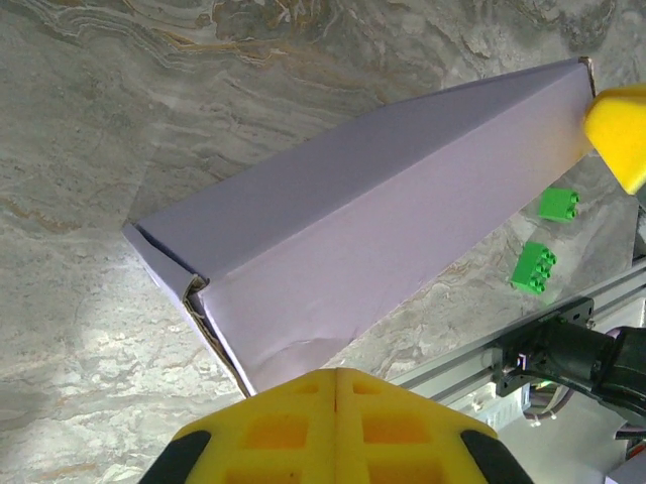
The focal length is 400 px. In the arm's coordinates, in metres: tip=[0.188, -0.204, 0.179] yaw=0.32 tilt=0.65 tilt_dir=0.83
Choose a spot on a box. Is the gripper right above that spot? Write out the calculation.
Box: pixel (284, 259)
Going straight down, the gripper lands at: (287, 355)
Error right in the picture ≈ 0.000 m
Error up in the picture ≈ 0.028 m
Picture right, in the arm's axes = (cos(yaw), sin(yaw)) = (cos(0.32), sin(0.32)) = (0.949, 0.315)
Picture up, in the arm's axes = (-sin(yaw), cos(yaw)) = (-0.315, 0.949)
Move = error right × picture right + error up × picture up = 0.000 × (0.949, 0.315) + 0.028 × (-0.315, 0.949) = (-0.009, 0.027) m
New position = tip + move = (0.188, -0.204) + (-0.009, 0.027) = (0.179, -0.177) m
Distance to move = √((-0.009)² + 0.027²) = 0.028 m
Lined up (within 0.02 m)? 0.028 ≥ 0.02, so no
